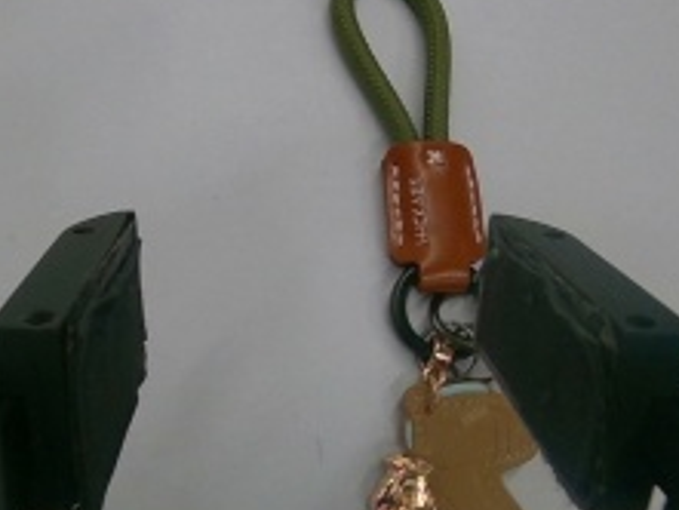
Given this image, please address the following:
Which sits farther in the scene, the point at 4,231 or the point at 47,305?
the point at 4,231

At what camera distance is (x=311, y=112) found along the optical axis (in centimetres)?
19.3

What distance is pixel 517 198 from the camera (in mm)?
201

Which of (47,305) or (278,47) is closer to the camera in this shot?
(47,305)

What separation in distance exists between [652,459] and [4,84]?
6.73 inches

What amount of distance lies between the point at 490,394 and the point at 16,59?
0.154 m

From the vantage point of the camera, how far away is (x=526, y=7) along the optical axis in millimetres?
221

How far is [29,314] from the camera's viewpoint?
73 millimetres

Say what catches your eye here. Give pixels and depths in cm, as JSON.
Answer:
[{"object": "keychain", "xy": [425, 305], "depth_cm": 18.4}]

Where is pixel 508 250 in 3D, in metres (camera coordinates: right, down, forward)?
(0.026, -0.001, 0.106)

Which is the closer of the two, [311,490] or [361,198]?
[311,490]

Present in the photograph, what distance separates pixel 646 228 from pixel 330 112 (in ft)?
0.330

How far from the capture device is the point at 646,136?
21.8 cm

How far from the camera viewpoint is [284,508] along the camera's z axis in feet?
0.528

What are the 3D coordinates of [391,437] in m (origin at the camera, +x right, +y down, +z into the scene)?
(0.013, 0.047, 0.173)

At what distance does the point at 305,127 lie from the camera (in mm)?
191

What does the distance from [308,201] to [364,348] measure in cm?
4.3

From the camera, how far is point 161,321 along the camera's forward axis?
0.166 metres
